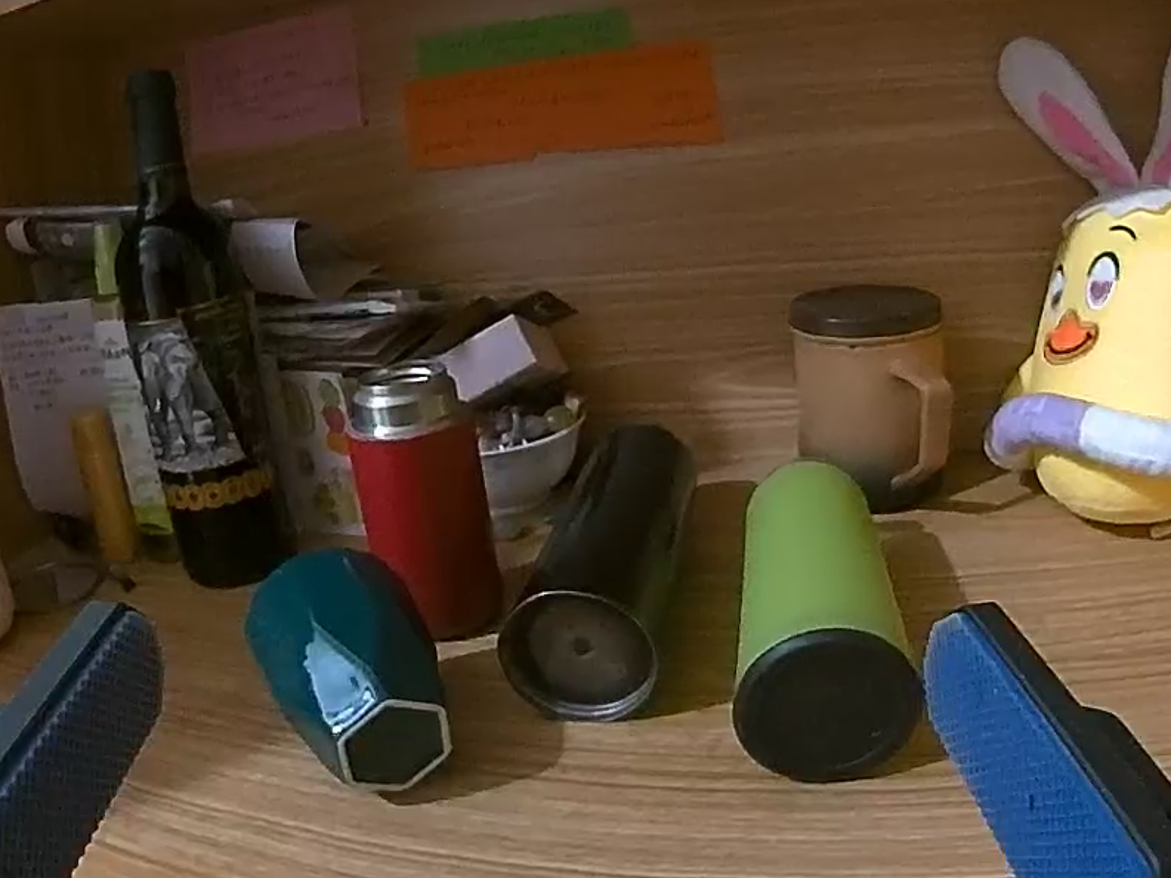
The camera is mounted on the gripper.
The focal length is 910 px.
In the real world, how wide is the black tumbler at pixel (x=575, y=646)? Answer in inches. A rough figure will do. 2 inches.
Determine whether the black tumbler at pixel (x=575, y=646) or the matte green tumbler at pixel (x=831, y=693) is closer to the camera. The matte green tumbler.
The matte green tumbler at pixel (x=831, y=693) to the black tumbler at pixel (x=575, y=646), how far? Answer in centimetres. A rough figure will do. 11 centimetres.
